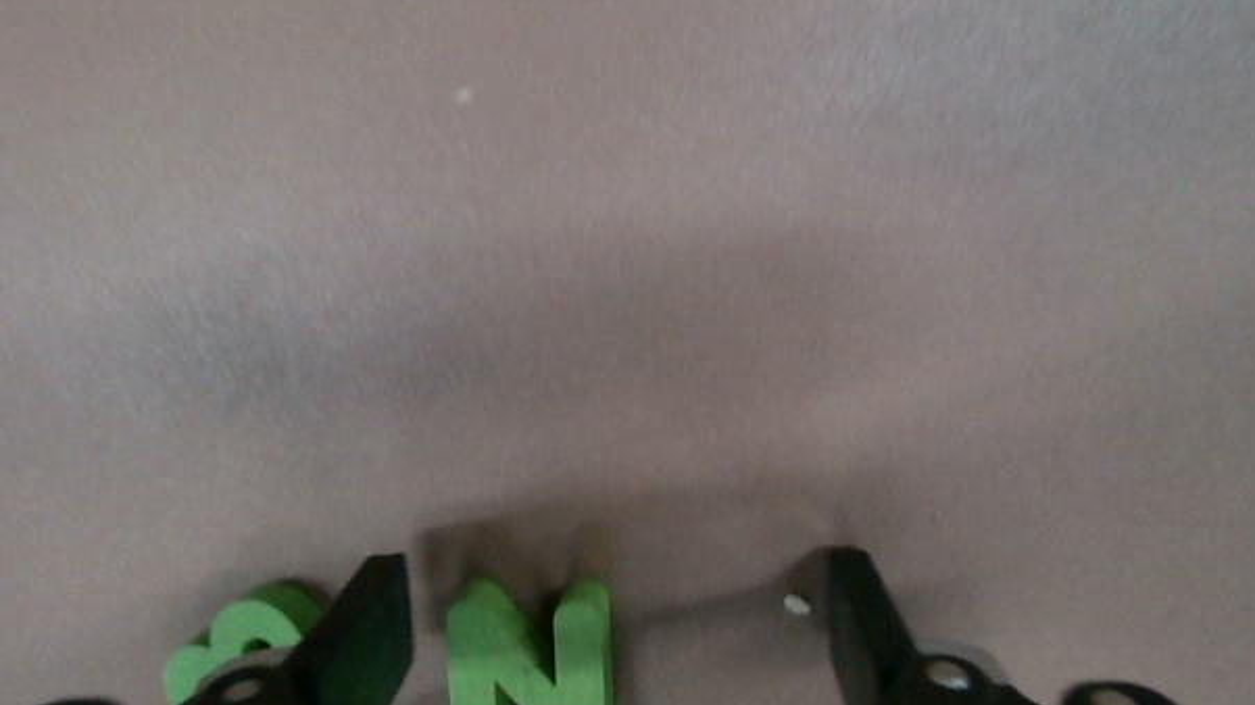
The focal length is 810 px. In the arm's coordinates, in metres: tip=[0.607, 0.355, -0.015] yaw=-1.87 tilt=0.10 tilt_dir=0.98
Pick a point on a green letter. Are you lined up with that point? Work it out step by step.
Green letter: pixel (503, 664)
Spot straight below the gripper: (618, 574)
Error right in the picture ≈ -0.018 m
Error up in the picture ≈ -0.009 m
Picture right, in the arm's axes = (cos(yaw), sin(yaw)) = (cos(-1.87), sin(-1.87)) = (-0.295, -0.956)
Picture up, in the arm's axes = (-sin(yaw), cos(yaw)) = (0.956, -0.295)
Move = error right * picture right + error up * picture up = -0.018 * (-0.295, -0.956) + (-0.009) * (0.956, -0.295) = (-0.003, 0.020) m
Target = tip + move = (0.607, 0.355) + (-0.003, 0.020) = (0.604, 0.375) m
Distance to move = sqrt((-0.003)^2 + 0.020^2) = 0.02022 m
Lined up (within 0.02 m)? 0.02022 >= 0.02, so no
